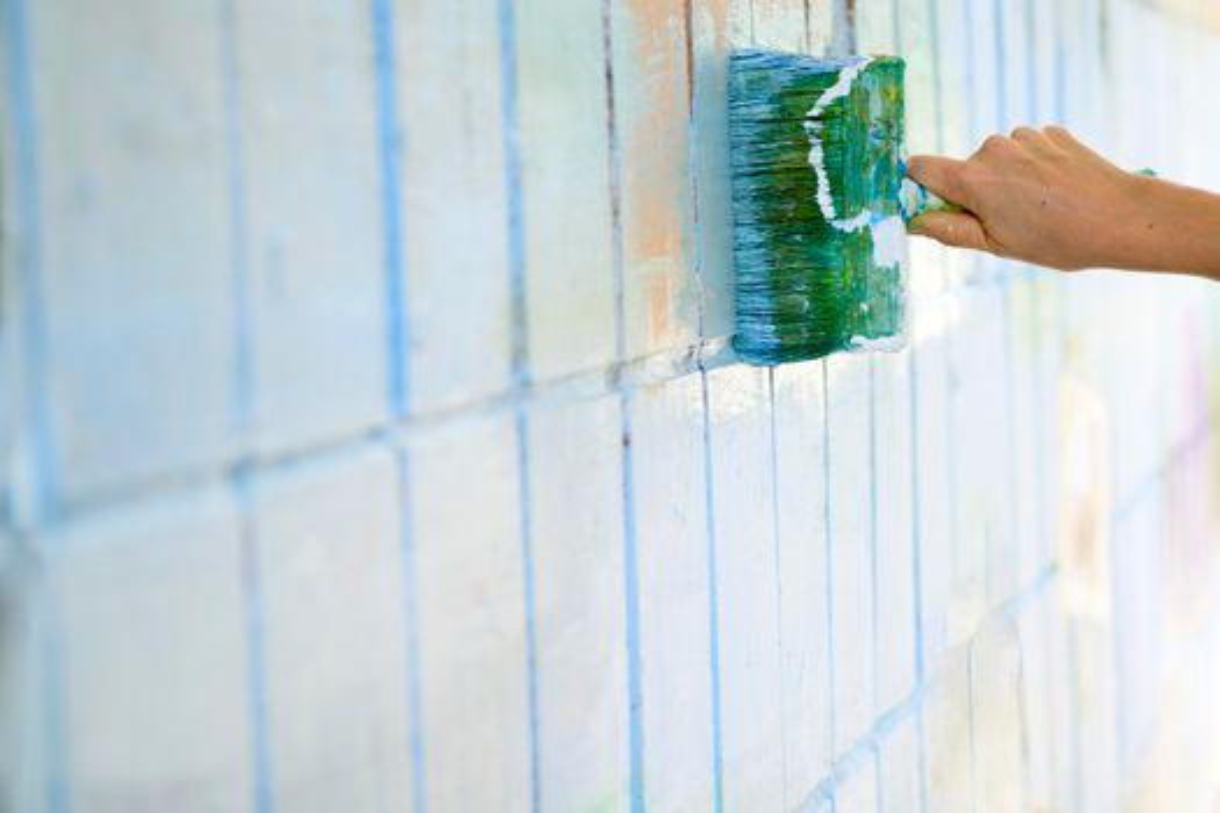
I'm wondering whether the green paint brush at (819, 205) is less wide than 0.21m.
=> Yes.
